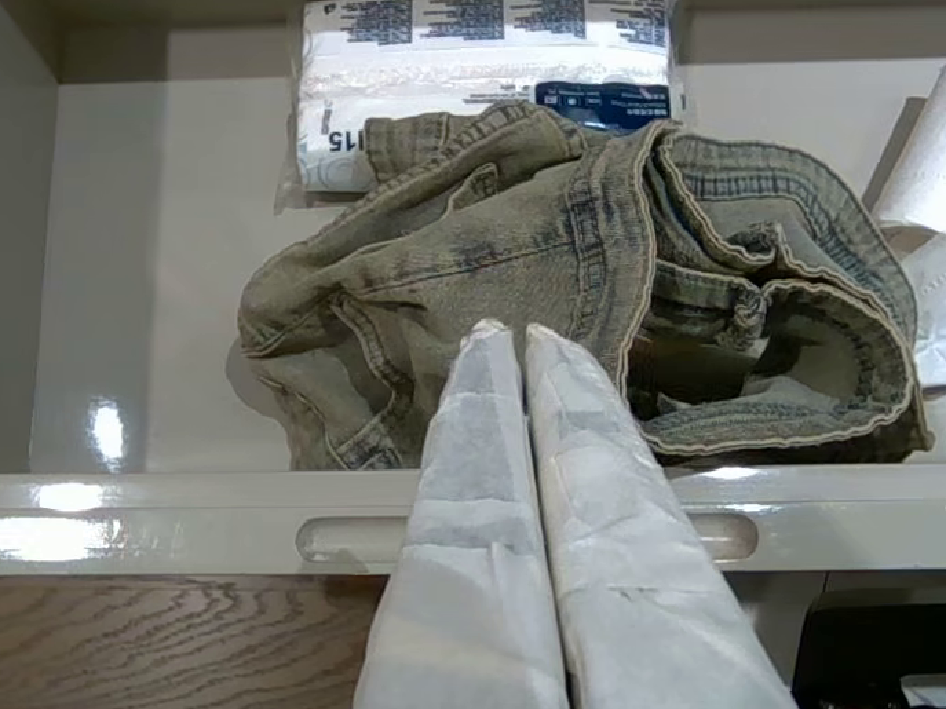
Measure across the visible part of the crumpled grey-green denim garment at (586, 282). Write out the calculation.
Actual span ~ 29.9 cm
Edges: (246, 288), (908, 278)
Apparent span = sqrt((908 - 246)**2 + (288 - 278)**2) = 662 px
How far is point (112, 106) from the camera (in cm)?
47.4
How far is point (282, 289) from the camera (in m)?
0.38
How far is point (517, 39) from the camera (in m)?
0.44
